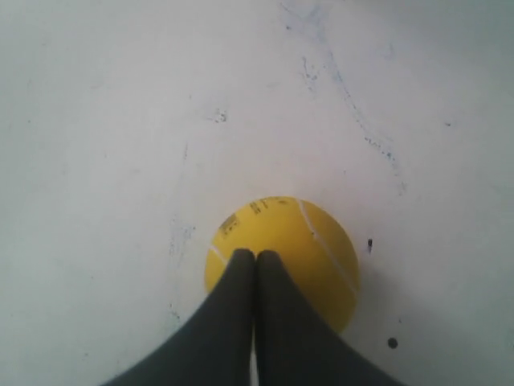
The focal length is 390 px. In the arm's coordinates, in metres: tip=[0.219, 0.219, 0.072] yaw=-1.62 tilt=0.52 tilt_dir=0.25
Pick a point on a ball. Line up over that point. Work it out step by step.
Ball: pixel (284, 220)
Where the gripper would land: (275, 264)
Offset right in the picture: about 0.008 m
Offset up in the picture: about 0.018 m
Picture right, in the arm's axes = (cos(yaw), sin(yaw)) = (cos(-1.62), sin(-1.62)) = (-0.049, -0.999)
Picture up, in the arm's axes = (-sin(yaw), cos(yaw)) = (0.999, -0.049)
Move = offset right * picture right + offset up * picture up = 0.008 * (-0.049, -0.999) + 0.018 * (0.999, -0.049) = (0.018, -0.009) m
Goal = tip + move = (0.219, 0.219) + (0.018, -0.009) = (0.237, 0.210) m
Length of the move = sqrt(0.018^2 + (-0.009)^2) = 0.02012 m
Already lined up (within 0.02 m)? 0.02012 >= 0.02, so no
